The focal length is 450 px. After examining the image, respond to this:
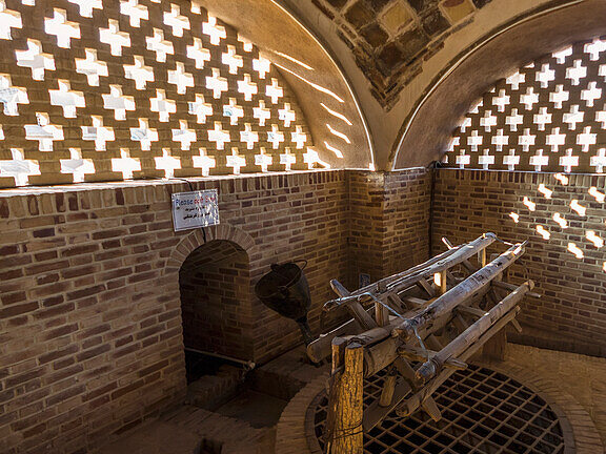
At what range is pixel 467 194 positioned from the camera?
6.27 metres

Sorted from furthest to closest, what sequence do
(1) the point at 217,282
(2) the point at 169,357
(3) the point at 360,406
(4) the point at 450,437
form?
(1) the point at 217,282 → (2) the point at 169,357 → (4) the point at 450,437 → (3) the point at 360,406

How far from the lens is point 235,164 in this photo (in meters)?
5.63

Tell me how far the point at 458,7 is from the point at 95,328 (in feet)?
14.1

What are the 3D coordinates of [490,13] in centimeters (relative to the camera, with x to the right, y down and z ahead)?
(183, -207, 412)

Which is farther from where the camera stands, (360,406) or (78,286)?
(78,286)

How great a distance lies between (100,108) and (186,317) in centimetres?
271

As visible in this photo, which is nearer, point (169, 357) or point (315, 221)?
point (169, 357)

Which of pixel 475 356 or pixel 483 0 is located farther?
pixel 475 356

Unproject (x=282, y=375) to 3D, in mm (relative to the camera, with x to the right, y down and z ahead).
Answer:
(-163, 1645, 5143)

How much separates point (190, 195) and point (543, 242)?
4.30m

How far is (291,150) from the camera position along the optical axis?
630cm

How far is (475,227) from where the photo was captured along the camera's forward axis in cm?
625

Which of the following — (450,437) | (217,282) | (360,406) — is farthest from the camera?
(217,282)

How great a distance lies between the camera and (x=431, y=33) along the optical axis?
453 centimetres

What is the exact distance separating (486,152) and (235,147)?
3393mm

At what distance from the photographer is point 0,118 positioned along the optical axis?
13.3 feet

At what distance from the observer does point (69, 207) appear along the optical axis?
12.6 feet

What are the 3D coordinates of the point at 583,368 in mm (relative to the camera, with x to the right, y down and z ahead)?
(3149, 1598, 4513)

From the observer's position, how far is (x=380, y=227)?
606 centimetres

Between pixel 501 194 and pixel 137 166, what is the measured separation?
4385mm

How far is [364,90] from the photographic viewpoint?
17.1 feet

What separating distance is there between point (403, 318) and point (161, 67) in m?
3.60
